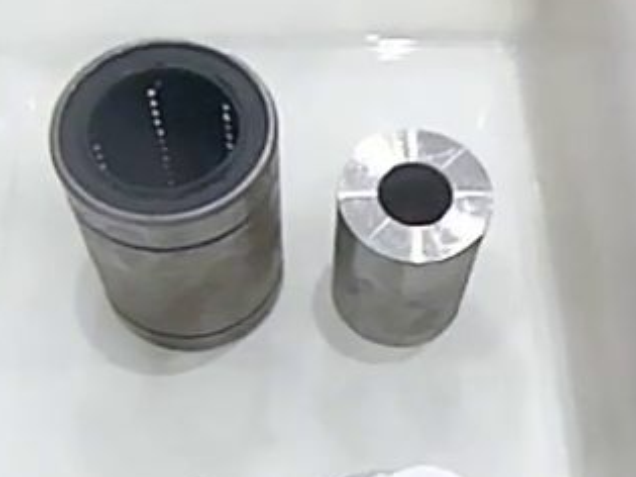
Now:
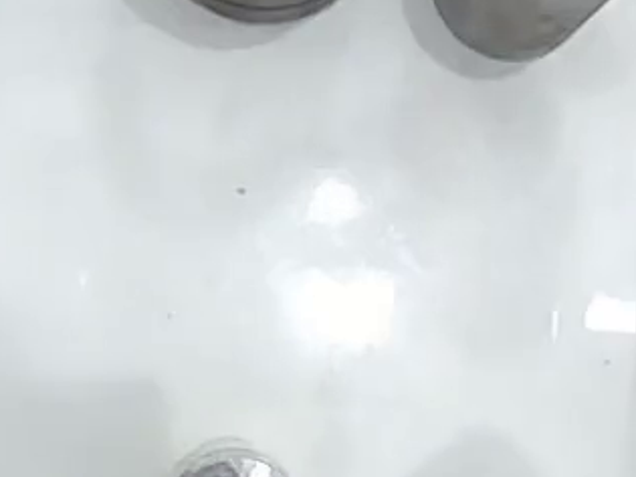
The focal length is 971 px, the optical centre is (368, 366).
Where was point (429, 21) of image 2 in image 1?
[337, 328]
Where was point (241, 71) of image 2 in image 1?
[192, 388]
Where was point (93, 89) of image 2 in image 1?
[74, 421]
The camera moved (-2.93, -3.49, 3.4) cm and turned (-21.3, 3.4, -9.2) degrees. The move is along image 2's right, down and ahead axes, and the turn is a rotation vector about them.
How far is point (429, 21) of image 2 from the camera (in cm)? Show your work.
In image 1: (337, 328)
Lens distortion: small
Corrected for the turn = (337, 328) rotated by (21.3, -3.4, 9.2) degrees = (311, -66)
Parallax in x = 311 - 429 = -118 px
Pixels from centre = 311 - 368 = -57 px
Depth = (focal length × move right - pixels from centre × move ahead) / parallax = (971 × (-2.93) - (-57) × 3.4) / (-118) = (-2845.03 - (-193.8)) / (-118) = -2651.23 / (-118) = 22.5 cm
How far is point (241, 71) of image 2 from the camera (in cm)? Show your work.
In image 1: (192, 388)
Lens distortion: small
Corrected for the turn = (192, 388) rotated by (21.3, -3.4, 9.2) degrees = (146, -25)
Parallax in y = -25 - 71 = -96 px
Pixels from centre = -25 - 366 = -391 px
Depth = (focal length × move down - pixels from centre × move ahead) / parallax = (971 × (-3.49) - (-391) × 3.4) / (-96) = (-3388.79 - (-1329.4)) / (-96) = -2059.39 / (-96) = 21.5 cm
